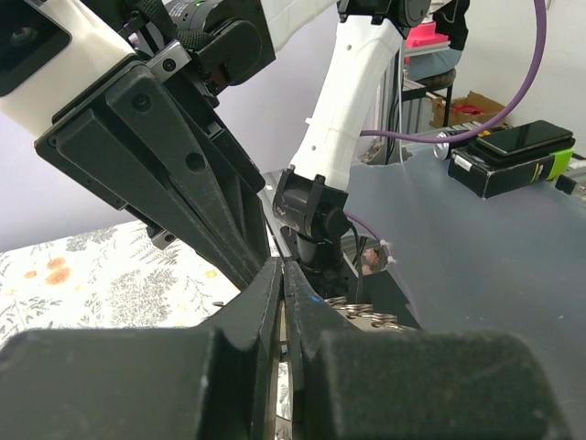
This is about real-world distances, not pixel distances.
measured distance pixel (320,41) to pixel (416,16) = 269 millimeters
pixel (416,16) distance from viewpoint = 397 millimeters
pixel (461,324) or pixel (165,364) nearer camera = pixel (165,364)
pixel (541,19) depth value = 334 millimeters
